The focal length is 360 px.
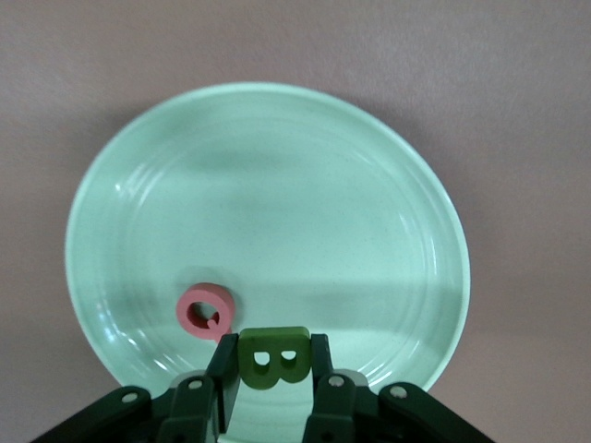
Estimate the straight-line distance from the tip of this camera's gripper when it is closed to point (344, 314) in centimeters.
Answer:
5.1

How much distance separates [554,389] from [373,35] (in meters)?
0.218

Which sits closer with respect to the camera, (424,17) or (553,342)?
(424,17)

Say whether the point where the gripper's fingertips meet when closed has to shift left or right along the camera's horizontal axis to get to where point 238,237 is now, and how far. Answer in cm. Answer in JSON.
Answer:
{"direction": "left", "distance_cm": 2.0}

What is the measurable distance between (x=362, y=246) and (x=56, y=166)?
0.168 metres

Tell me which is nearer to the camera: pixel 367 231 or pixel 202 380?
pixel 202 380

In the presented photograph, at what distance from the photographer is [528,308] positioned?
19.1cm

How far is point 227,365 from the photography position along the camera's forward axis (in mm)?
133

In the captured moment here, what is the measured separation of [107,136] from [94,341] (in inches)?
4.34

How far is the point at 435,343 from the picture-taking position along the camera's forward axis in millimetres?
178

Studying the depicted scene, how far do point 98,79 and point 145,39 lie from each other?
0.032 meters

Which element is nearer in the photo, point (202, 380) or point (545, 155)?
point (202, 380)

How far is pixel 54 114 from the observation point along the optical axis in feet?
0.596

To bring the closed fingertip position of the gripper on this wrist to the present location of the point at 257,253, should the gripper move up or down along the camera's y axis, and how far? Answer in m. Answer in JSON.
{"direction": "up", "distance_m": 0.043}

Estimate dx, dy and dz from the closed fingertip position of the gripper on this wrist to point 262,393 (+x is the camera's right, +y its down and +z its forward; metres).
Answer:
(-0.010, 0.043, 0.051)

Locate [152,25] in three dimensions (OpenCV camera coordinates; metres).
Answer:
(-0.067, -0.092, 0.165)

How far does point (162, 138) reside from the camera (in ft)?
0.546

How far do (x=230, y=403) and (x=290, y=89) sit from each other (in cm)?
12.5

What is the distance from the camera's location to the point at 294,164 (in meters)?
0.176

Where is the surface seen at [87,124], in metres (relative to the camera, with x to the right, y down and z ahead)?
(-0.108, -0.051, 0.182)

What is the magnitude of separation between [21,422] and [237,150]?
0.821 feet

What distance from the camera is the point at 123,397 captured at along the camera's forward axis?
10.6 cm

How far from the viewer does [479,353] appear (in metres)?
0.202

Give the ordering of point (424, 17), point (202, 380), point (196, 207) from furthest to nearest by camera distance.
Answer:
point (196, 207)
point (424, 17)
point (202, 380)

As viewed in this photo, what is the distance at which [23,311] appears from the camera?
0.722 feet

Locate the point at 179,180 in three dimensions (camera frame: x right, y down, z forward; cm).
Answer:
(-6.0, -2.2, 18.2)

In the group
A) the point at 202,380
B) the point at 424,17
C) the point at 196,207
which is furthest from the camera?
the point at 196,207
